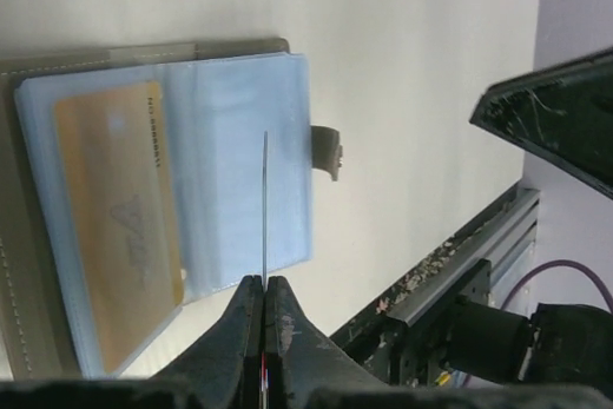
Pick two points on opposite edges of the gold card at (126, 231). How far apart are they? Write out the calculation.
Physical span ≈ 8.9 cm
Endpoints: (105, 91), (144, 342)
Apparent span = √((144 − 105)² + (342 − 91)²) = 254 px
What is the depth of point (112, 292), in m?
0.165
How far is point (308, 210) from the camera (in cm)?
25.4
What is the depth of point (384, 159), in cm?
33.4
